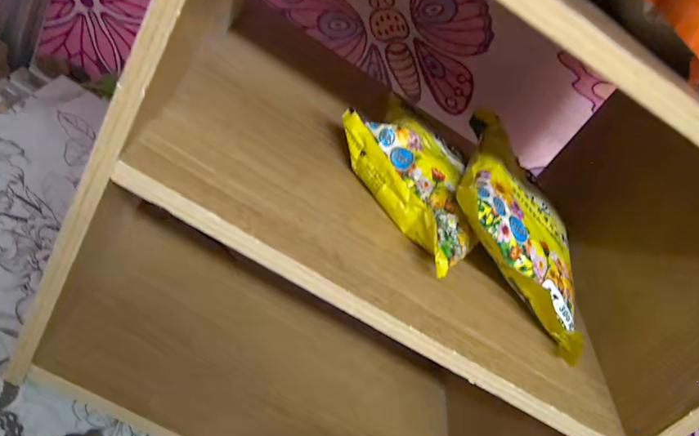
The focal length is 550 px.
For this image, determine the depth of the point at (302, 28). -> roughly 507 millimetres
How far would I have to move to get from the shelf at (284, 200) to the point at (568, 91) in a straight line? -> roughly 329 millimetres
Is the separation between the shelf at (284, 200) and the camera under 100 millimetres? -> no
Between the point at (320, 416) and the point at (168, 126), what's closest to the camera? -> the point at (168, 126)
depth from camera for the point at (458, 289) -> roughly 324 millimetres
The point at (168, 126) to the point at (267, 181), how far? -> roughly 58 millimetres
